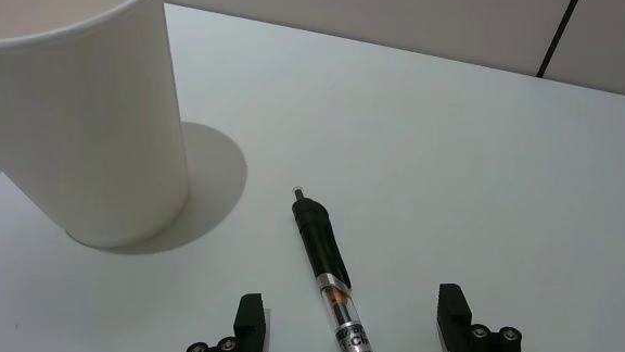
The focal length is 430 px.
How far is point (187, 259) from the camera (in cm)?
21.2
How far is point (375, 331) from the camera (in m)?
0.196
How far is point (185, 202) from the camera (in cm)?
22.8
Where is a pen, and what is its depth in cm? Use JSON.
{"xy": [311, 215], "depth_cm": 21.7}
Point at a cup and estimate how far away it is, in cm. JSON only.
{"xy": [89, 134], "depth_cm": 15.0}
